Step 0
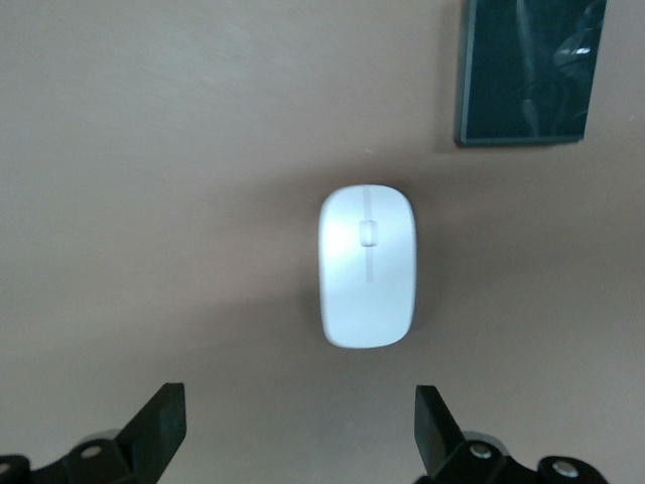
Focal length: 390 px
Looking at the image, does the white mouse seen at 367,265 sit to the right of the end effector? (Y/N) Y
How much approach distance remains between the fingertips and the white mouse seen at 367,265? Close to 0.09 metres.
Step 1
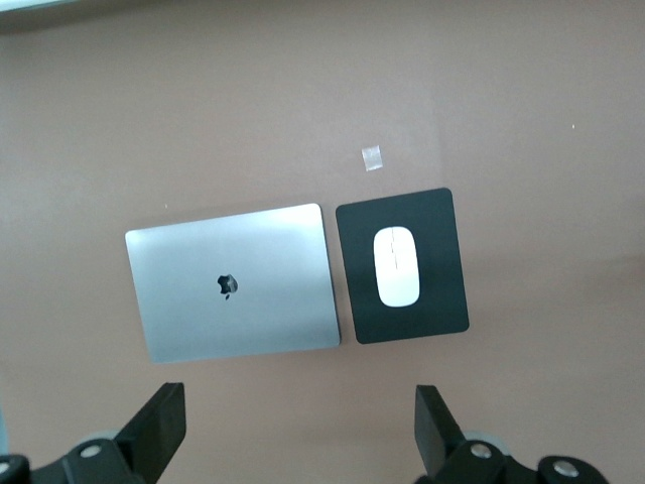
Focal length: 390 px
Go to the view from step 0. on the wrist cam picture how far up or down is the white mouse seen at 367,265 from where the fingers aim Should be 0.04 metres up.
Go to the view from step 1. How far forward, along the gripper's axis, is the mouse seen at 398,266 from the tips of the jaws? Roughly 0.40 metres ahead of the tips.
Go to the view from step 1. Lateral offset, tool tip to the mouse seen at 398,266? About 0.11 metres right, I think.
